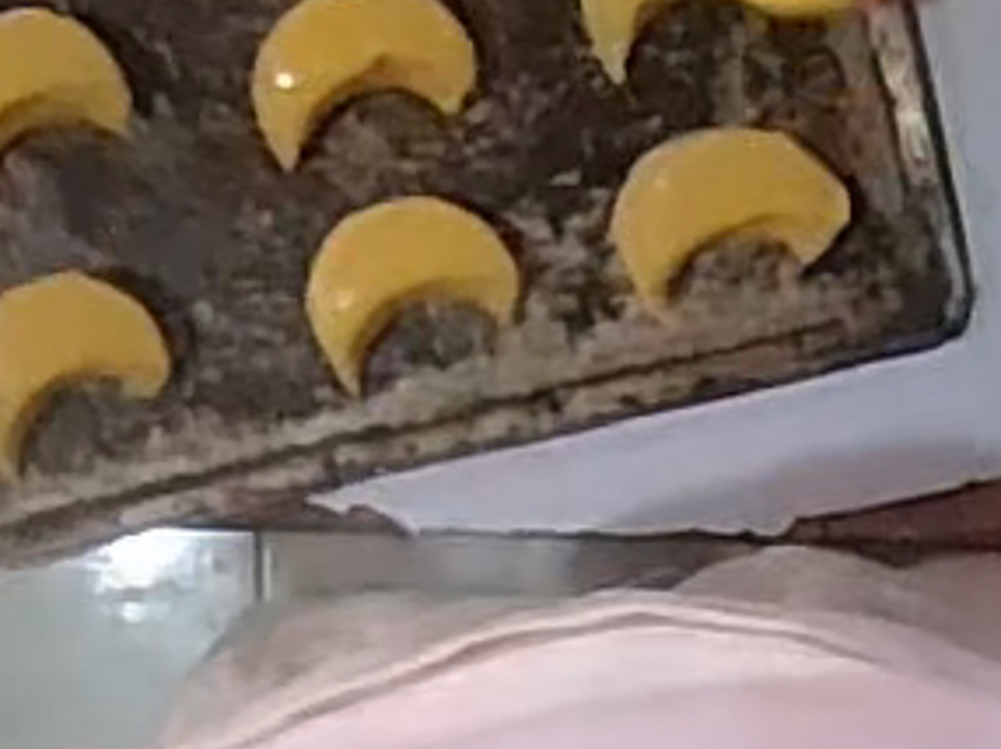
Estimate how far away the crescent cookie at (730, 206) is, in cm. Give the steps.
Edges: (608, 239), (840, 179)
Actual size ≈ 6.8 cm
Size in the image = √((840 - 608)² + (239 - 179)²) = 240 px
Focal length ≈ 2140 px
Distance from the camera = focal length × actual size / size in the image = 2140 × 6.8 / 240 = 60.6 cm
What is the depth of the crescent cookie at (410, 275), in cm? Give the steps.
Edges: (309, 324), (504, 240)
Actual size ≈ 6.0 cm
Size in the image = √((504 - 309)² + (324 - 240)²) = 212 px
Distance from the camera = focal length × actual size / size in the image = 2140 × 6.0 / 212 = 60.6 cm
